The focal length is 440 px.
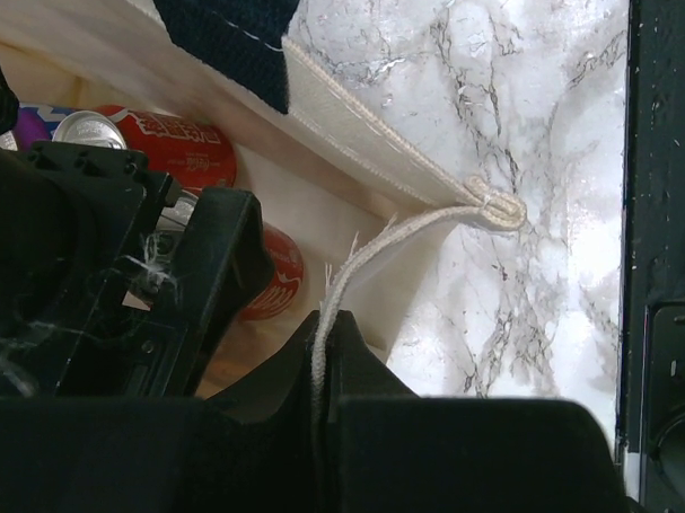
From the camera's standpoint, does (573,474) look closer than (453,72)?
Yes

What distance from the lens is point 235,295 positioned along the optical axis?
19.2 cm

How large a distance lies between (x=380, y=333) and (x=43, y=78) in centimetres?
31.7

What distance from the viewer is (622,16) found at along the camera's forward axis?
0.265 m

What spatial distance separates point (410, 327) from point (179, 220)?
0.682ft

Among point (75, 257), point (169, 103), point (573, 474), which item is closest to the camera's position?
point (573, 474)

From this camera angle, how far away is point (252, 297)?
208 millimetres

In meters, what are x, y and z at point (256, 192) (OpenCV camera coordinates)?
(-0.067, -0.050, 0.348)

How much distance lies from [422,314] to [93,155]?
24.1 centimetres

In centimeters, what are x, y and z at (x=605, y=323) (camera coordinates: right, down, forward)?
(18.0, 4.6, 29.6)

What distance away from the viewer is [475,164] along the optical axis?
30.3 cm

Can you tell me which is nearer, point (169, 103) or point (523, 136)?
point (523, 136)

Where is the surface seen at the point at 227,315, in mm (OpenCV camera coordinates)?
(-49, 25, 187)

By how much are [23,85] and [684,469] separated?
1.646 feet

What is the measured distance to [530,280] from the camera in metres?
0.305

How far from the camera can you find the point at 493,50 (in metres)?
0.288

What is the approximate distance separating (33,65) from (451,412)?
40.0 cm

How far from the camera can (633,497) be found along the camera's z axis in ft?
1.007

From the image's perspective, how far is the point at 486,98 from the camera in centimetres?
29.4

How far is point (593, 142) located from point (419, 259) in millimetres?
136

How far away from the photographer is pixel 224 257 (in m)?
0.151

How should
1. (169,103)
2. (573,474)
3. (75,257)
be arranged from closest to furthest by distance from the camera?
(573,474) < (75,257) < (169,103)

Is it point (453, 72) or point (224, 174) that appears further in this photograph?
point (224, 174)
